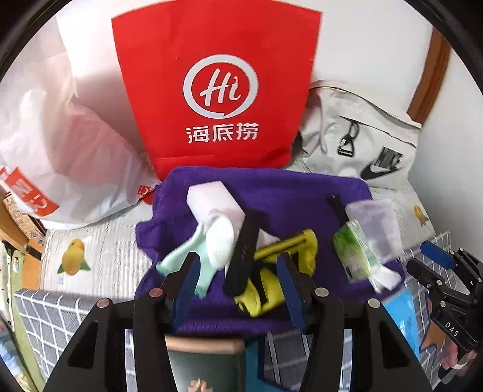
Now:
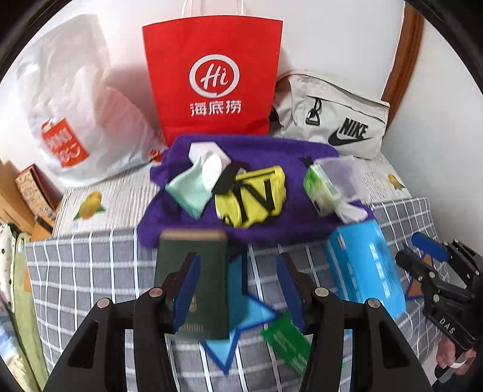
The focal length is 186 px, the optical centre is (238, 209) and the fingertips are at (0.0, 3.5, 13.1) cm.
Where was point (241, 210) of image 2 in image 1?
[260, 295]
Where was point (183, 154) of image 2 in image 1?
[180, 199]
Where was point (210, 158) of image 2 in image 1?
[216, 222]
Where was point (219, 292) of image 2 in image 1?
out of view
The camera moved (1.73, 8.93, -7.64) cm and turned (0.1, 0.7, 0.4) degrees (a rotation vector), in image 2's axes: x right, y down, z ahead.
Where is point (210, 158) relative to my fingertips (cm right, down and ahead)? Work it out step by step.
In image 1: (216, 222)
Lens distortion: small
Without the rotation = (216, 222) rotated by (-0.1, -0.7, -0.4) degrees = (214, 223)
Shift in y = 223 − 158 = 65 px
Pixels from centre = 223 − 209 = 14 px
Depth = (focal length × move down − pixels from centre × move ahead) / shift = (186 × 8.93 − 14 × (-7.64)) / 65 = (1660.98 − (-106.96)) / 65 = 1767.94 / 65 = 27.2 cm
Right of the camera ≈ -4.2 cm
Down from the camera ≈ -7.7 cm
Offset = (right, down, depth) − fingertips = (-4.2, -7.7, 27.2) − (0.0, 3.5, 13.1) = (-4.2, -11.2, 14.1) cm
Between the fingers? no
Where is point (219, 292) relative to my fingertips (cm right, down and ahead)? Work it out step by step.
In image 1: out of view, so can't triangulate
Depth by eye ≈ 16.9 cm
Right of the camera ≈ -1.9 cm
Down from the camera ≈ 8.1 cm
Offset = (right, down, depth) − fingertips = (-1.9, 8.1, 16.9) − (0.0, 3.5, 13.1) = (-1.9, 4.6, 3.8) cm
Between the fingers? no
